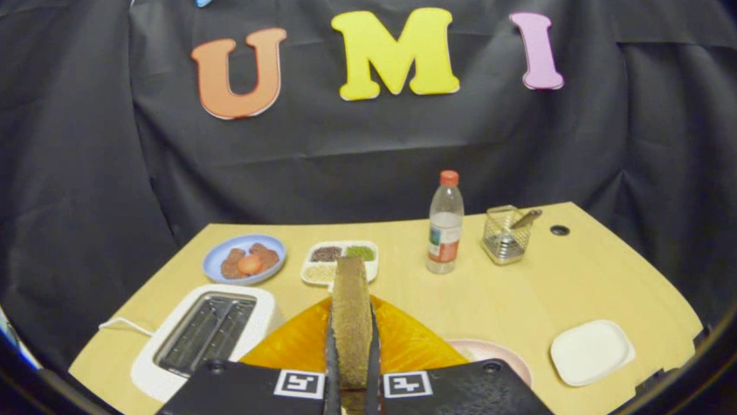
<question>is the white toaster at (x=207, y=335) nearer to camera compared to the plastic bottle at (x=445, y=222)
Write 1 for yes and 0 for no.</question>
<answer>1</answer>
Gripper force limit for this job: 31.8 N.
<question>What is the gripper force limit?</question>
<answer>31.8 N</answer>
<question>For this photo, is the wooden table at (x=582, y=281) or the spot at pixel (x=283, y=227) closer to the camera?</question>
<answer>The wooden table at (x=582, y=281)</answer>
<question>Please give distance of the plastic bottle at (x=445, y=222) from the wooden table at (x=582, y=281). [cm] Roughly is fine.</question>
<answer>About 34 centimetres</answer>
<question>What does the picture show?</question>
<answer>A gripper holds a brownish slab over a light wooden table set with a toaster, a bottle, dishes and a wire basket, in front of a black cloth with colourful letters.</answer>
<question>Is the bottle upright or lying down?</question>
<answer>Upright</answer>
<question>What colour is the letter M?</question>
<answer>The letter M is yellow.</answer>
